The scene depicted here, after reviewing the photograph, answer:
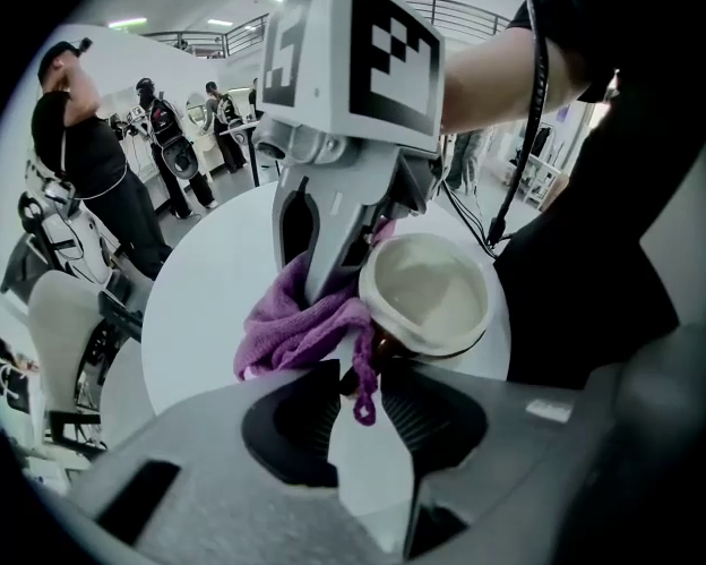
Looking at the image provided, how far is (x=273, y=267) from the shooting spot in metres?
0.206

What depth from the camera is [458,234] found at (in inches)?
9.56

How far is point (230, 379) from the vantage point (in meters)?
0.133

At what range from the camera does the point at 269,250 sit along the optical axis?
0.718 feet

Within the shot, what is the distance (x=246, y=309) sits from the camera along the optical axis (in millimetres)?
173

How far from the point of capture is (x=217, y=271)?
193 mm

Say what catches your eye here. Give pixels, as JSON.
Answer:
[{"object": "mug", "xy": [424, 291]}]

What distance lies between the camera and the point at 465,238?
24.0cm
